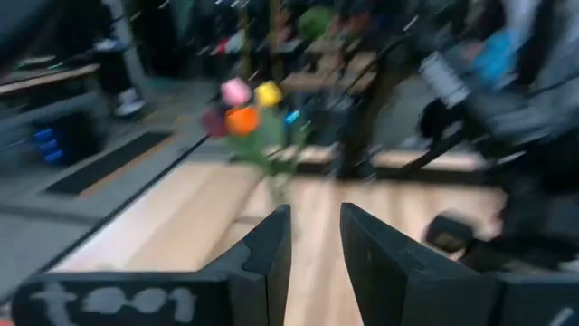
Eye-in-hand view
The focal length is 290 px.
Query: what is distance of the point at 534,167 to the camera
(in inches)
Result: I'd say 11.8 in.
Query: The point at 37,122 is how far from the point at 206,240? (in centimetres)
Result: roughly 318.2 cm
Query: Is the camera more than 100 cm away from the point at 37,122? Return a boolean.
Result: True
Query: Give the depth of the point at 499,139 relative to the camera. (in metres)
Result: Looks like 0.326 m.
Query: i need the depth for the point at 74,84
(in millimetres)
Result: Maybe 3082 mm.
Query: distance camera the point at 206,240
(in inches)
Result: It's about 16.6 in away.
